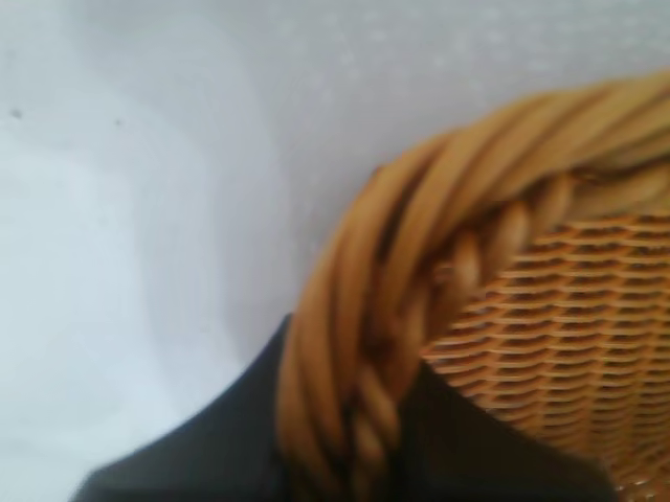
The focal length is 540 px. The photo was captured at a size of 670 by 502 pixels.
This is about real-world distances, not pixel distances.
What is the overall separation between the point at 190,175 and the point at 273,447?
101 mm

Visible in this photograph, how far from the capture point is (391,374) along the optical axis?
0.292 feet

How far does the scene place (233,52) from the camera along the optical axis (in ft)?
0.47

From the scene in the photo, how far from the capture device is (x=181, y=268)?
160mm

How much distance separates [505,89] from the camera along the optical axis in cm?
16.9

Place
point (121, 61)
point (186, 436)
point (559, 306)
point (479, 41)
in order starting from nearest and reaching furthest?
point (186, 436), point (121, 61), point (479, 41), point (559, 306)

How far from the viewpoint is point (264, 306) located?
0.17m

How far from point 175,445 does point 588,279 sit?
167mm

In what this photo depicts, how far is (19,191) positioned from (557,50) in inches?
6.29

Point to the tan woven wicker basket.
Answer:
(419, 272)

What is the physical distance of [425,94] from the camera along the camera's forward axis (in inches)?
6.41

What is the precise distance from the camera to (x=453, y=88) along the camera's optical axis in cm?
16.4

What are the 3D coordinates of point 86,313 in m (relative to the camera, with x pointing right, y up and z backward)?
(-0.073, -0.022, -0.156)

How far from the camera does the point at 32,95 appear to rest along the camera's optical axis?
134 millimetres

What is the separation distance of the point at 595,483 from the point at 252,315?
128 millimetres

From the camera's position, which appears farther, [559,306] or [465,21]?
[559,306]

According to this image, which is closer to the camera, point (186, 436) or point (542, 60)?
point (186, 436)

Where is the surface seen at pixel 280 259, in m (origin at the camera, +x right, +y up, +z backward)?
(-0.019, -0.007, -0.168)
